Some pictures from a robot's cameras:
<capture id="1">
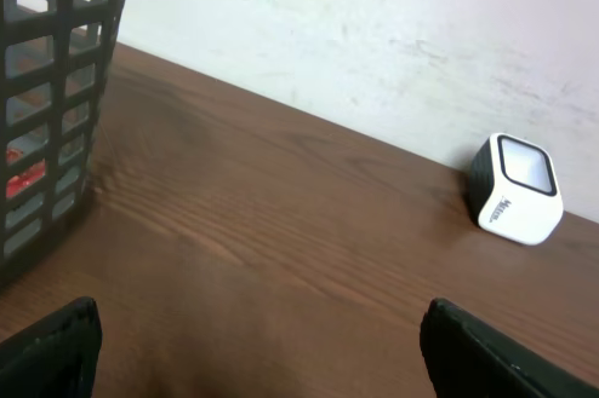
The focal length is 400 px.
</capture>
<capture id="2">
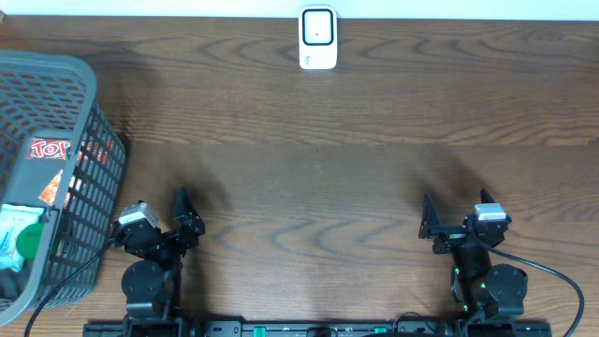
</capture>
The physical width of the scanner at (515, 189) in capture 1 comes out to 12.4 cm.
